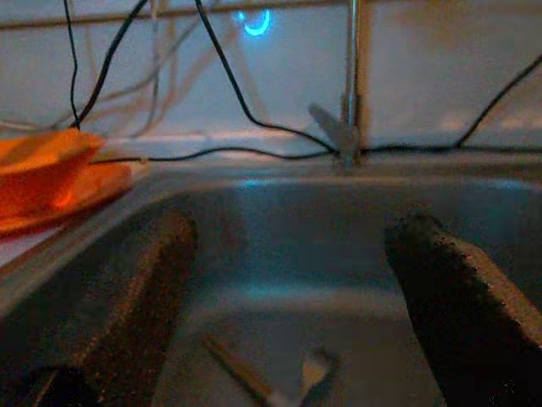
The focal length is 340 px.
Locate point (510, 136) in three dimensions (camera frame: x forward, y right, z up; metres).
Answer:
(0.457, 0.327, 0.086)

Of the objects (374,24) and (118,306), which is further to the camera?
(374,24)

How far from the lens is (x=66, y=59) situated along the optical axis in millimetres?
486

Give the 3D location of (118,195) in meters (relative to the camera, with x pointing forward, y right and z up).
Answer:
(0.377, -0.169, 0.005)

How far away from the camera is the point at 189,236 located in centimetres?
9.3

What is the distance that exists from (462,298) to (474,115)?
48.0 cm

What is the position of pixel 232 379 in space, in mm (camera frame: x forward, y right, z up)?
(366, -41, -195)

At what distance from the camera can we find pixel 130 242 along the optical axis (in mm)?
76

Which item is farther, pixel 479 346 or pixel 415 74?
pixel 415 74

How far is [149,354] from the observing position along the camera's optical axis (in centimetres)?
6.7

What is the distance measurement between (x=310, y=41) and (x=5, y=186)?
0.379m

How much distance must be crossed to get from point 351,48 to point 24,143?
0.419 meters

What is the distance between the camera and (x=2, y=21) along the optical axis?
471 millimetres

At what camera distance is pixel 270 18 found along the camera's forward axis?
443 mm

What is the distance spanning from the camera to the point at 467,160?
42.8cm

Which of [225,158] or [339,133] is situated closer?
[339,133]

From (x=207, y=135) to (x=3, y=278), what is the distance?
0.338 meters

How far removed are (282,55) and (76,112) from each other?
318 mm

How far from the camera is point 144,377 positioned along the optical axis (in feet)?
0.214

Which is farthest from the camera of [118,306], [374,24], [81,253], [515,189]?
[374,24]

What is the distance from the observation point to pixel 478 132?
0.463 metres

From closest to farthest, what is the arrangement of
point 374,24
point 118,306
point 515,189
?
point 118,306, point 515,189, point 374,24

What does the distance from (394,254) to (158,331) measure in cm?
6.7
